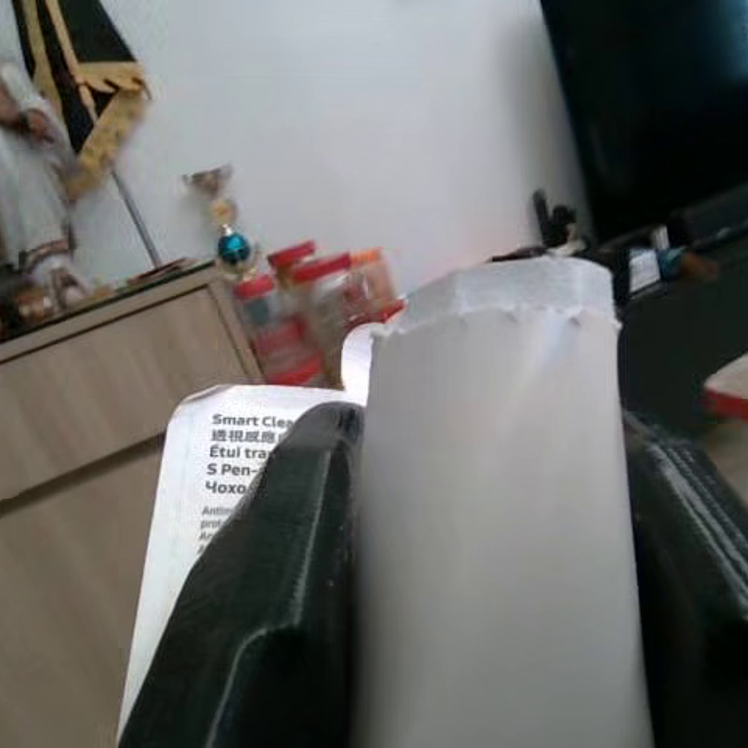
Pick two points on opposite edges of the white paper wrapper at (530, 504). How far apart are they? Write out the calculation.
True size ≈ 2.9 cm
Endpoints: (362, 504), (627, 504)
Size in pixels = 627 − 362 = 265 px
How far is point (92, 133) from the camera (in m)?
1.090
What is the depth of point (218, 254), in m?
1.213
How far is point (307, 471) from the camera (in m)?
0.072
